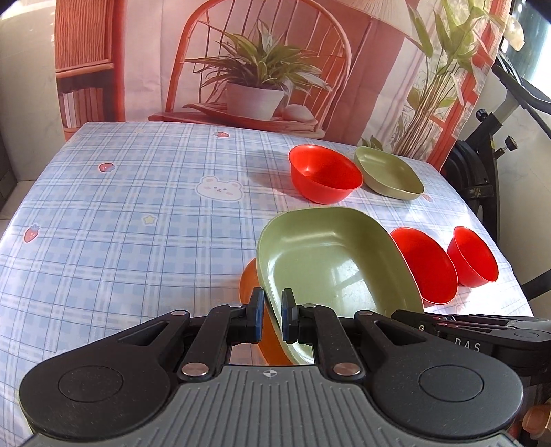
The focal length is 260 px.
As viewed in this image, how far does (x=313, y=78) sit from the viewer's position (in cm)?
52.5

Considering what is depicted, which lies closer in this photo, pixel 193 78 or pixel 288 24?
pixel 288 24

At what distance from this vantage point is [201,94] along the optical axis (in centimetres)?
51.9

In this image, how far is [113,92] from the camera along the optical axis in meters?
0.451

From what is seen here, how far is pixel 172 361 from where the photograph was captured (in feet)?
0.224

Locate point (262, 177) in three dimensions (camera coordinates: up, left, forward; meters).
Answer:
(0.083, 0.012, 0.385)

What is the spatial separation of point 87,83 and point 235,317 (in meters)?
0.644

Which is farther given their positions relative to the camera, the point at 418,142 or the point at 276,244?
the point at 418,142

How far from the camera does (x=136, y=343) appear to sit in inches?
2.79

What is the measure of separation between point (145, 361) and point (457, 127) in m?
0.973

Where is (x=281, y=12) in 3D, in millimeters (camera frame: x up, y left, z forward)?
(459, -23, 390)

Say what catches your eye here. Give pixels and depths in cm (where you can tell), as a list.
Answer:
- blue plaid cloth (137,213): 28.4 cm
- orange plate (271,344)
- printed backdrop (255,62): 47.5 cm
- green square plate (330,261): 21.9 cm
- exercise bike (488,151)

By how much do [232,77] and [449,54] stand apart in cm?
60.8

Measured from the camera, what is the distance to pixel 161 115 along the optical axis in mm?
539

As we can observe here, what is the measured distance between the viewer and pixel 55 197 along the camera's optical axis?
26.7 centimetres

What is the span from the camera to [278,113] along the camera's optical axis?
58.7cm

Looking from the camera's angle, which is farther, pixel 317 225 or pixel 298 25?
pixel 298 25

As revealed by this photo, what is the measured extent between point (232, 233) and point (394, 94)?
0.602m
